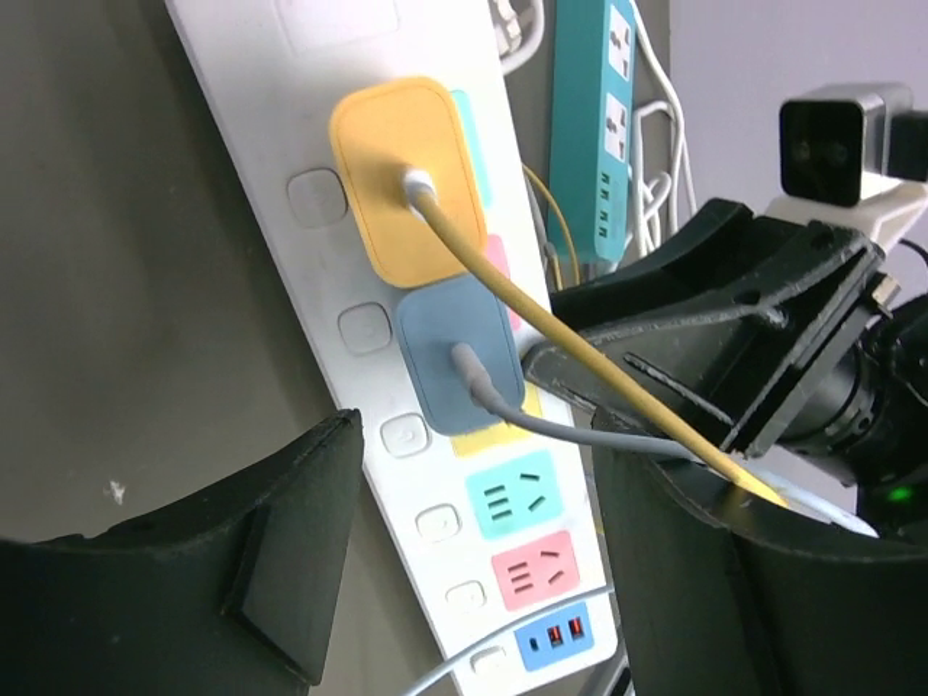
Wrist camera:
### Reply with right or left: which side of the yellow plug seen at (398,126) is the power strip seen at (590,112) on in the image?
right

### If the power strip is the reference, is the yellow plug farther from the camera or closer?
closer

